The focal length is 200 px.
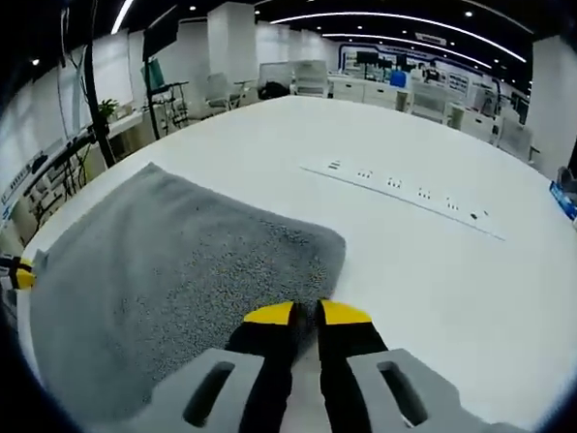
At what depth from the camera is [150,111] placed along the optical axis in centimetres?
123.6

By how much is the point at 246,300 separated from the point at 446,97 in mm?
2638

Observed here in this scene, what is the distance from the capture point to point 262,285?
130mm

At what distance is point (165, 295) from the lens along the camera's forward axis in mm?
124

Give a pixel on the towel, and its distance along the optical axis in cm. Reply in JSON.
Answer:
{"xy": [165, 276], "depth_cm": 13.7}

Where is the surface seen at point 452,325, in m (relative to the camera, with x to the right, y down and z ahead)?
(0.117, 0.082, 0.097)

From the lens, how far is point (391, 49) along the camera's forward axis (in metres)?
3.947

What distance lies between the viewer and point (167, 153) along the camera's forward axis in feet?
1.205

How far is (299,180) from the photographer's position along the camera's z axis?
0.811 ft

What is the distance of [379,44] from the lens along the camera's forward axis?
13.505 ft

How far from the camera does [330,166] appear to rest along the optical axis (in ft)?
0.900

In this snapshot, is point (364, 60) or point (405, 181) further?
point (364, 60)

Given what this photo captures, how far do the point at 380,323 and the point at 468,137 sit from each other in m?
0.741

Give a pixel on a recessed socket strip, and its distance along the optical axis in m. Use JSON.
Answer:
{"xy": [398, 189], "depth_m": 0.226}

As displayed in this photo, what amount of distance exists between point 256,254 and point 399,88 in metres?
2.777

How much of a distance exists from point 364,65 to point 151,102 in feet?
16.972

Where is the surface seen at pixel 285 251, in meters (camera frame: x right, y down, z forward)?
(-0.003, 0.025, 0.149)

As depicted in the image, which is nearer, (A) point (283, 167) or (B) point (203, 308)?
(B) point (203, 308)

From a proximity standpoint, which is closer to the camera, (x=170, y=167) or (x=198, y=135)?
(x=170, y=167)
